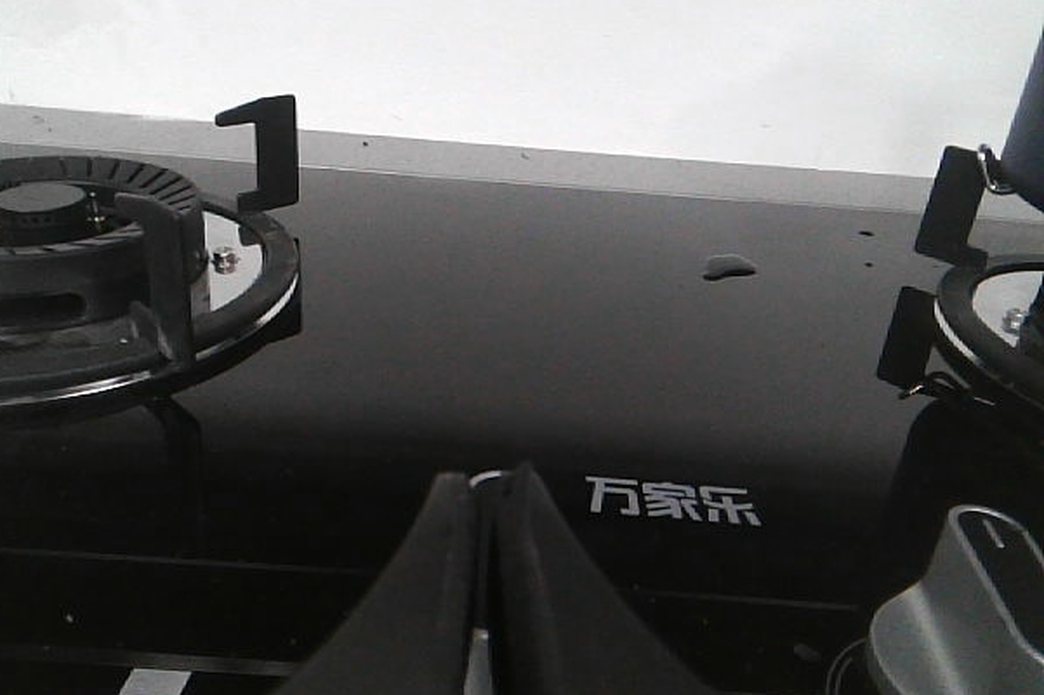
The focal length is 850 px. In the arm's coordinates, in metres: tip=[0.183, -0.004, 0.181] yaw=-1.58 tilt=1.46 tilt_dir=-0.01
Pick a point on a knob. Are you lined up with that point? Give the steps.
Knob: pixel (961, 633)
Where the gripper would land if it went straight down: below the image
Gap right in the image ~ 0.101 m
Gap up in the image ~ 0.037 m
Image right, in the arm's axes = (cos(yaw), sin(yaw)) = (cos(-1.58), sin(-1.58)) = (-0.009, -1.000)
Image up, in the arm's axes = (-sin(yaw), cos(yaw)) = (1.000, -0.009)
Move = gap right * image right + gap up * image up = 0.101 * (-0.009, -1.000) + 0.037 * (1.000, -0.009) = (0.036, -0.101) m
Target = tip + move = (0.183, -0.004) + (0.036, -0.101) = (0.219, -0.105) m
Distance to move = sqrt(0.036**2 + (-0.101)**2) = 0.107 m
Lined up (within 0.02 m)? 0.107 >= 0.02, so no
